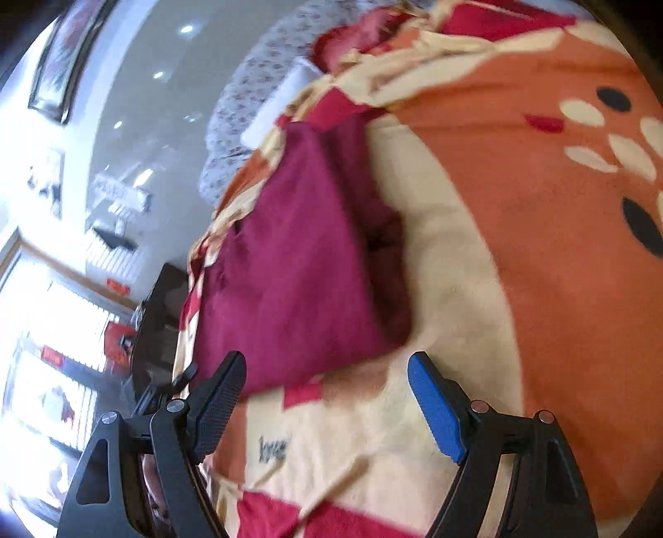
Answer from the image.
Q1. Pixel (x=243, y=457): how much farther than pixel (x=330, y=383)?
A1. approx. 2.1 inches

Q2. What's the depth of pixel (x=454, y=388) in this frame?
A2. approx. 3.1 inches

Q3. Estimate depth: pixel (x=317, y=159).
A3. approx. 8.0 inches

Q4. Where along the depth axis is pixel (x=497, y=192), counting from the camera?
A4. approx. 4.3 inches

